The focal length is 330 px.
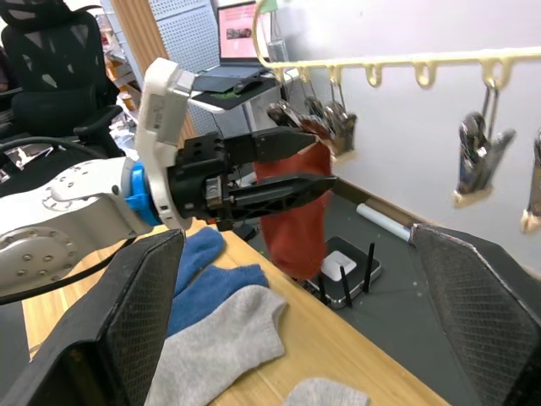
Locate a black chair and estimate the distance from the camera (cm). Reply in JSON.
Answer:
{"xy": [51, 52], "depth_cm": 135.8}

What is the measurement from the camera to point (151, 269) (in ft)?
0.257

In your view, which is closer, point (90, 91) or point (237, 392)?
point (237, 392)

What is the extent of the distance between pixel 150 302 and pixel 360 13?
112.5 cm

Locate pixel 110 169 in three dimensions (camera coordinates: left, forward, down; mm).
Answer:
(115, 236, -23)

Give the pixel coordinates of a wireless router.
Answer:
(342,267)

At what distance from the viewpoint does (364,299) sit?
3.452 ft

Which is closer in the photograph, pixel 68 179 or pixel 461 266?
pixel 461 266

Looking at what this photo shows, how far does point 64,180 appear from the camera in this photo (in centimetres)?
23.5

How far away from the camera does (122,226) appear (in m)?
0.245

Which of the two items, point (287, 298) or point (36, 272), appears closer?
point (36, 272)

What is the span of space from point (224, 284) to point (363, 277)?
74.8 centimetres

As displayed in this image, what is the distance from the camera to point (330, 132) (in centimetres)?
24.8

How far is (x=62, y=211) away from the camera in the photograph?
21.5cm

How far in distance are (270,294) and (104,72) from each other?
141.1cm

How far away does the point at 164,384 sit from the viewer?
1.026ft

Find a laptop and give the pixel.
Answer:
(241,39)

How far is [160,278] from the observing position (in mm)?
84

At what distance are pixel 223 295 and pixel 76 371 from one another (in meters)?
0.348

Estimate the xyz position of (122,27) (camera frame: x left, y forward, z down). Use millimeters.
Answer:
(196, 433, -231)
